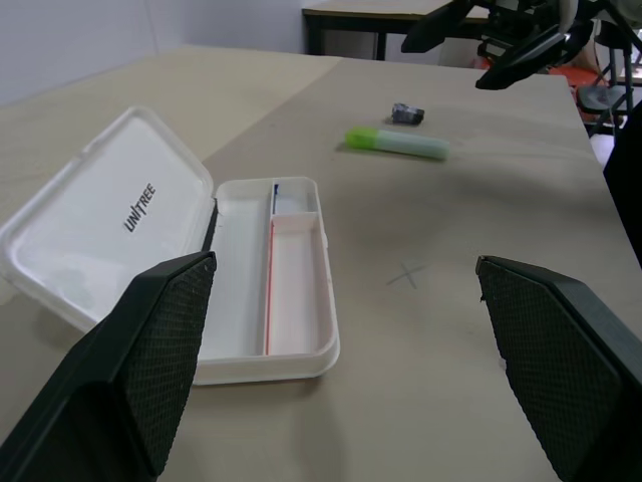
The image puts the green-capped marker at (396, 141) at a depth of 0.39 m.
The vector from the point at (568, 316) to the green-capped marker at (396, 141) has a length of 0.34 m.
Relative to the camera, the point at (234, 131) sits at a depth of 0.45 m.
The point at (374, 160) sits 0.38 m from the camera.
The 3D distance between the point at (165, 221) and the point at (249, 341) comes to 0.09 m.
The camera's distance to the point at (423, 289) comes out to 0.23 m.
distance from the point at (423, 289) to the point at (374, 160) is roughly 0.18 m
With the point at (568, 316) set to zero depth, the point at (363, 149) sits at 0.33 m.
